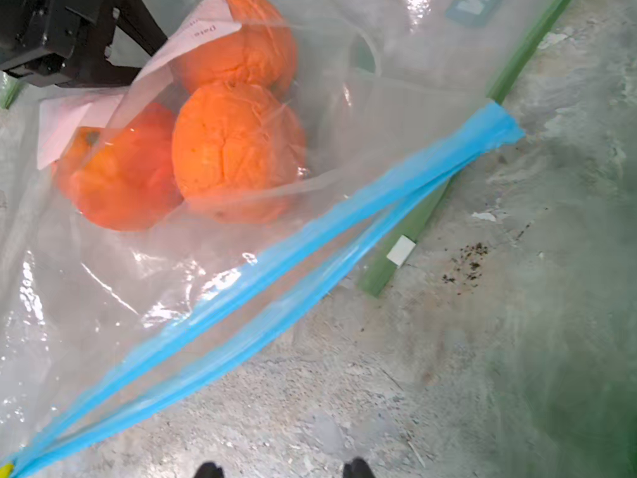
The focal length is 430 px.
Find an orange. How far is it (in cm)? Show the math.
Position in the image: (239, 137)
Endpoints: (173, 152), (304, 152)
Span in pixels = 304 - 173 = 131 px
True span ~ 6.7 cm
Distance = focal length * true span / span in pixels = 430 * 6.7 / 131 = 22.0 cm
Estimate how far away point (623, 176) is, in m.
0.22
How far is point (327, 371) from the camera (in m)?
0.22
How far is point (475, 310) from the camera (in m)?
0.21
